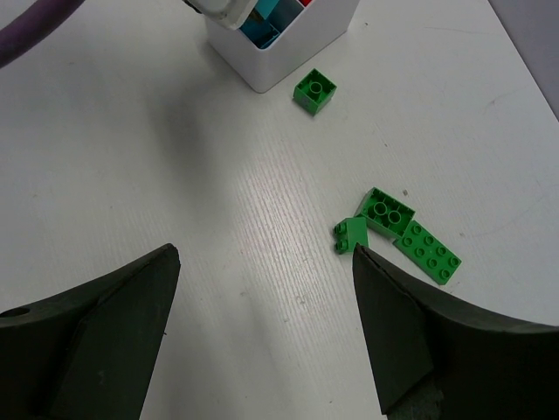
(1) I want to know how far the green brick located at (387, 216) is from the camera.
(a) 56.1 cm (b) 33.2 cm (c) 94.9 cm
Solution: b
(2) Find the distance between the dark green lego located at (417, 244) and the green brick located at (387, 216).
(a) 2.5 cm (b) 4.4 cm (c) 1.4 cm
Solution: b
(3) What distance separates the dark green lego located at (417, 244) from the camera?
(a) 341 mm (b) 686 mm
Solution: a
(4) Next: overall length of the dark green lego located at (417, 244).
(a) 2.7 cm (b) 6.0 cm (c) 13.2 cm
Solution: b
